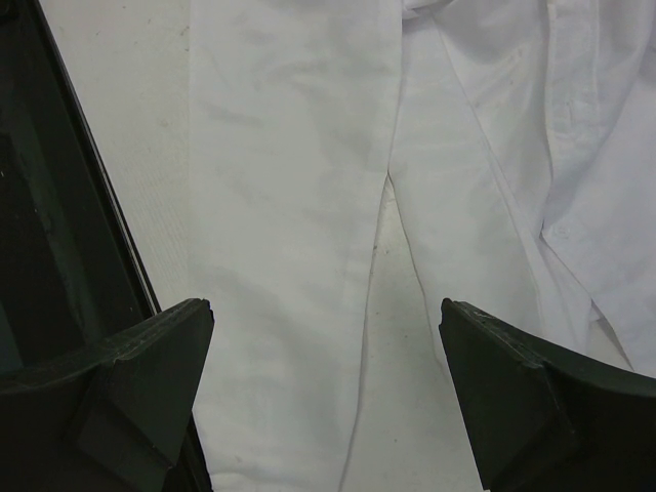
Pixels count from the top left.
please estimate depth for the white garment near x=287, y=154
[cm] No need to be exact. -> 32 cm
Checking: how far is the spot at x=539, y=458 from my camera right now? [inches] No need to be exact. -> 3 in
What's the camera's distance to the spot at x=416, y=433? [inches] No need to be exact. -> 12 in
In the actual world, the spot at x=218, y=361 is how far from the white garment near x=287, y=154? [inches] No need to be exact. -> 7 in
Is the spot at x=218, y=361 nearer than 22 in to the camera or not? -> yes
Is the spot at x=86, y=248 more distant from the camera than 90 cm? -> no
